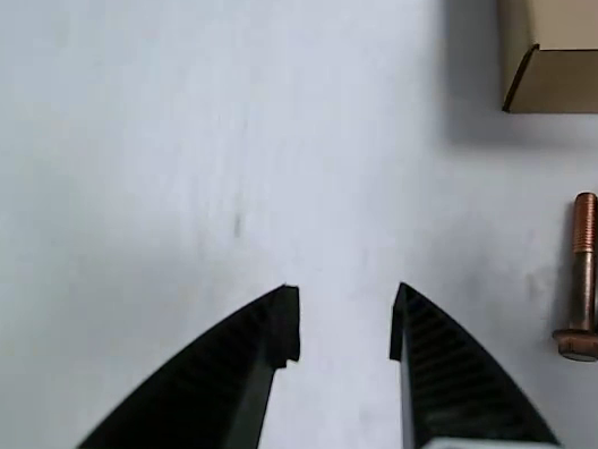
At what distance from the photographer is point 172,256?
25.7 centimetres

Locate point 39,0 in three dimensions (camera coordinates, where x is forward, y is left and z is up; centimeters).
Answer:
(33.3, 16.4, 14.1)

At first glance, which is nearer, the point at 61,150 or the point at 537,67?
the point at 537,67

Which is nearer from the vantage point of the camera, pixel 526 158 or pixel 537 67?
pixel 537 67

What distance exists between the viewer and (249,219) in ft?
0.845

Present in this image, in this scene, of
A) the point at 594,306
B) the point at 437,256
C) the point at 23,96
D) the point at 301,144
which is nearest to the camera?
the point at 594,306

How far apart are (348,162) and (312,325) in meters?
0.085

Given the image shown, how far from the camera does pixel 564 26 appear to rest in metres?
0.209

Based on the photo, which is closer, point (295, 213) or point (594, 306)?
point (594, 306)

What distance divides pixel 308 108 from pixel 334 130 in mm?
20

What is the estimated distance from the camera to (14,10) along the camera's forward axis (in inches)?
13.10

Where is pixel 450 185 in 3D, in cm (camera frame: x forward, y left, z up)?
(24.7, -7.4, 1.9)

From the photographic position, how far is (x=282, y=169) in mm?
265

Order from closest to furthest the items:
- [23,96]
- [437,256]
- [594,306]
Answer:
[594,306] → [437,256] → [23,96]

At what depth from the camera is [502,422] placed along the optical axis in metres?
0.083

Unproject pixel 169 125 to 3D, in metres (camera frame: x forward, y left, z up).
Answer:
(0.285, 0.071, 0.054)

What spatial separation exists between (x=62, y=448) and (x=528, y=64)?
0.265m

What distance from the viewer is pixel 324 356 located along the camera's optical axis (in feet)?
0.751

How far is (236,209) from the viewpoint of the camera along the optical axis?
0.261m

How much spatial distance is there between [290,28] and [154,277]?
0.158 m

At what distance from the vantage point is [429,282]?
233mm

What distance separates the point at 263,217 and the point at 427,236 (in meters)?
0.081

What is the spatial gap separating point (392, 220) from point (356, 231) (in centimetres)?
1.8
